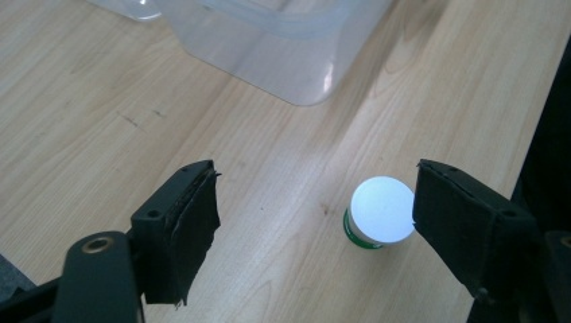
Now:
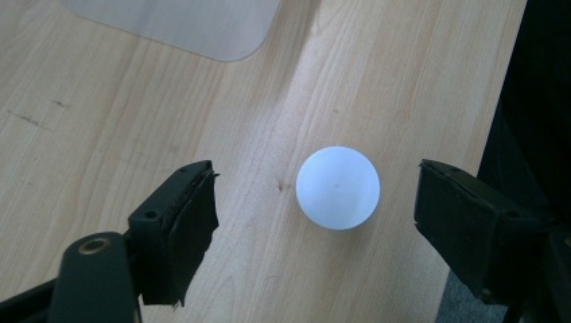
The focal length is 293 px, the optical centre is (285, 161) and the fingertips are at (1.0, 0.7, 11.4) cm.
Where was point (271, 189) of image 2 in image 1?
[317, 212]
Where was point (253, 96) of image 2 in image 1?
[315, 135]
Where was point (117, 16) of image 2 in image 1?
[219, 59]
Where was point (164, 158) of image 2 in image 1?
[232, 170]
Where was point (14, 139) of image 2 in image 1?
[115, 133]
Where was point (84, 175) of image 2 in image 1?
[162, 172]
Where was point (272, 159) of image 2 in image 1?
[323, 187]
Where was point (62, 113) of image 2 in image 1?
[158, 121]
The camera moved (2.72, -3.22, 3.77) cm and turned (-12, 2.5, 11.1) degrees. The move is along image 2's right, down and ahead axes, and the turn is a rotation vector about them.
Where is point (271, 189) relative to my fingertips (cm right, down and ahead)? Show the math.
In image 1: (317, 212)
Lens distortion: small
Corrected for the turn = (317, 212) rotated by (12, -2.5, -11.1) degrees = (307, 145)
Parallax in y = 145 − 189 = -44 px
Pixels from centre = 145 − 161 = -16 px
Depth = (focal length × move down − pixels from centre × move ahead) ÷ parallax = (293 × (-3.22) − (-16) × 3.77) ÷ (-44) = (-943.46 − (-60.32)) ÷ (-44) = -883.14 ÷ (-44) = 20.1 cm
Right of the camera = (x − centre x) × depth ÷ focal length = (271 − 285) × 20.1 ÷ 293 = -1.0 cm
Down from the camera = (y − centre y) × depth ÷ focal length = (189 − 161) × 20.1 ÷ 293 = 1.9 cm
Offset = (right, down, depth) − fingertips = (-1.0, 1.9, 20.1) − (1.0, 0.7, 11.4) = (-2.0, 1.2, 8.7) cm
Between the fingers? no
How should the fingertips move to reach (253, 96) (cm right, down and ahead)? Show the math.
In image 1: (315, 135)
Lens distortion: small
Corrected for the turn = (315, 135) rotated by (12, -2.5, -11.1) degrees = (291, 67)
Parallax in x = 291 − 253 = 38 px
Pixels from centre = 291 − 285 = 6 px
Depth = (focal length × move right − pixels from centre × move ahead) ÷ parallax = (293 × 2.72 − 6 × 3.77) ÷ 38 = (796.96 − 22.62) ÷ 38 = 774.34 ÷ 38 = 20.4 cm
Right of the camera = (x − centre x) × depth ÷ focal length = (253 − 285) × 20.4 ÷ 293 = -2.2 cm
Down from the camera = (y − centre y) × depth ÷ focal length = (96 − 161) × 20.4 ÷ 293 = -4.5 cm
Offset = (right, down, depth) − fingertips = (-2.2, -4.5, 20.4) − (1.0, 0.7, 11.4) = (-3.2, -5.2, 9.0) cm
Between the fingers? no
